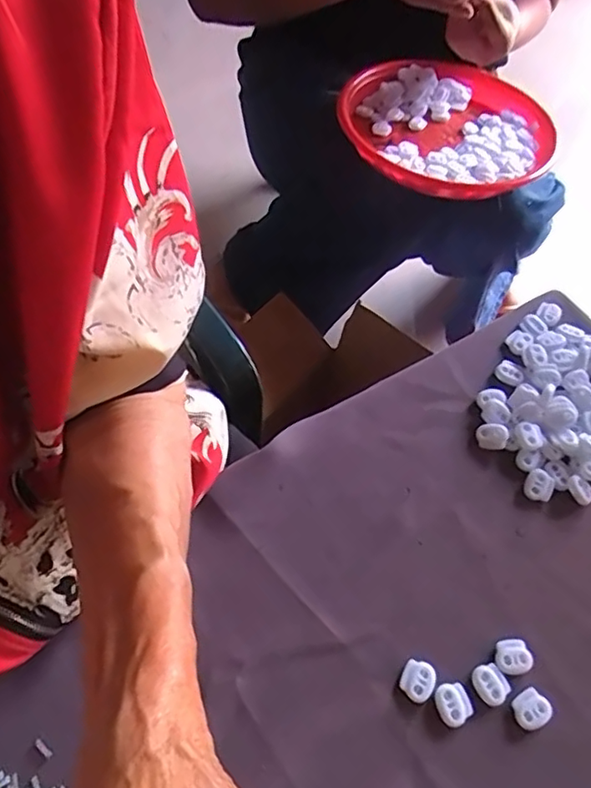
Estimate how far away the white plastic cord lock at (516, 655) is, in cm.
36.9
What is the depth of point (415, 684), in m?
0.355
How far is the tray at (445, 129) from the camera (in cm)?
70.0
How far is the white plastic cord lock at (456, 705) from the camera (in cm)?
35.2
